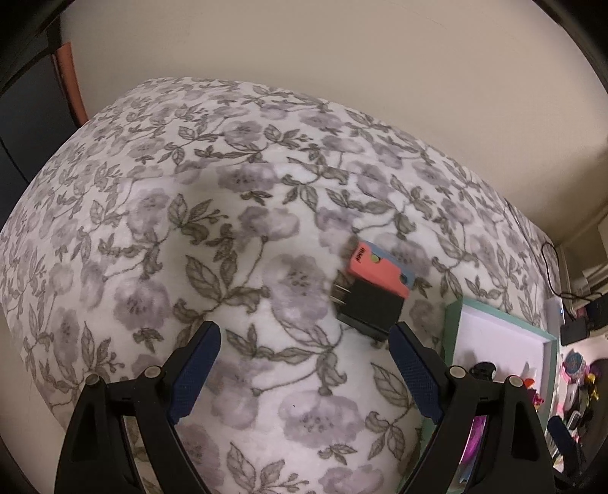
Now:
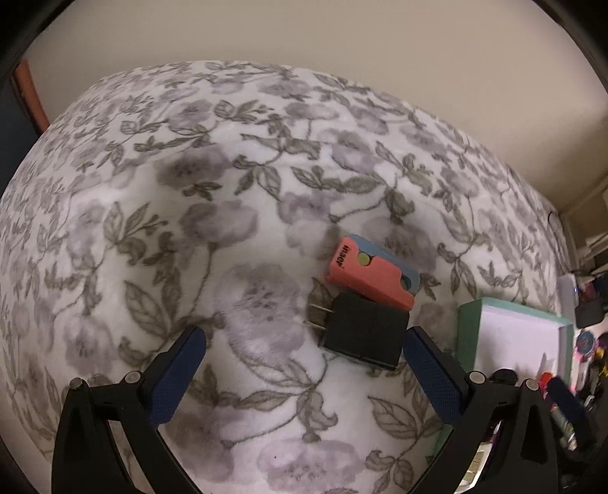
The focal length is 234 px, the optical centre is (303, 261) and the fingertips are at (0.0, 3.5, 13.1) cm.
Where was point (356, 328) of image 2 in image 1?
[367, 303]
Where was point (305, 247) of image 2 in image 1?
[333, 248]
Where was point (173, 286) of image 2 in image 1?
[230, 264]
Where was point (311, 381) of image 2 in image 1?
[330, 344]
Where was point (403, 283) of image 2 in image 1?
[401, 279]
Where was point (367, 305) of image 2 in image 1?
[375, 289]
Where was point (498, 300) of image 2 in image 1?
[481, 304]
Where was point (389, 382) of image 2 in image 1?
[388, 355]
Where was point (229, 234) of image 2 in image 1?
[277, 232]
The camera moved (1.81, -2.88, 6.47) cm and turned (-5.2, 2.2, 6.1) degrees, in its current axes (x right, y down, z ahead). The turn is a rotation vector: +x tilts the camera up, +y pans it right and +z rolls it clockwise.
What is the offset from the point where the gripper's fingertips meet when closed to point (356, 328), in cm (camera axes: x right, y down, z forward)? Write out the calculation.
In image 1: (367, 303)
Lens distortion: small
Corrected for the turn = (367, 303) rotated by (5.2, -2.2, -6.1) degrees = (360, 275)
Disparity in y = 275 − 328 = -53 px
Pixels from centre = 275 − 261 = 14 px
Depth = (focal length × move down − pixels from centre × move ahead) ÷ disparity = (234 × (-2.88) − 14 × 6.47) ÷ (-53) = (-673.92 − 90.58) ÷ (-53) = -764.5 ÷ (-53) = 14.4 cm
Right of the camera ≈ 3.4 cm
Down from the camera ≈ 4.3 cm
From the fingertips = (right, down, depth) − fingertips = (3.4, 4.3, 14.4) − (0.0, 3.5, 13.1) = (3.4, 0.8, 1.3) cm
If I closed now, would that point be between the fingertips? maybe
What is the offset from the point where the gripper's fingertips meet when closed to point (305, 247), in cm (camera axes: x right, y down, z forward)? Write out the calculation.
In image 1: (333, 248)
Lens distortion: small
Corrected for the turn = (333, 248) rotated by (5.2, -2.2, -6.1) degrees = (321, 224)
Disparity in y = 224 − 247 = -23 px
Pixels from centre = 224 − 261 = -37 px
Depth = (focal length × move down − pixels from centre × move ahead) ÷ disparity = (234 × (-2.88) − (-37) × 6.47) ÷ (-23) = (-673.92 − (-239.39)) ÷ (-23) = -434.53 ÷ (-23) = 18.9 cm
Right of the camera = (x − centre x) × depth ÷ focal length = (305 − 303) × 18.9 ÷ 234 = 0.2 cm
Down from the camera = (y − centre y) × depth ÷ focal length = (247 − 261) × 18.9 ÷ 234 = -1.1 cm
From the fingertips = (right, down, depth) − fingertips = (0.2, -1.1, 18.9) − (0.0, 3.5, 13.1) = (0.2, -4.6, 5.8) cm
If I closed now, would that point be between the fingertips? no
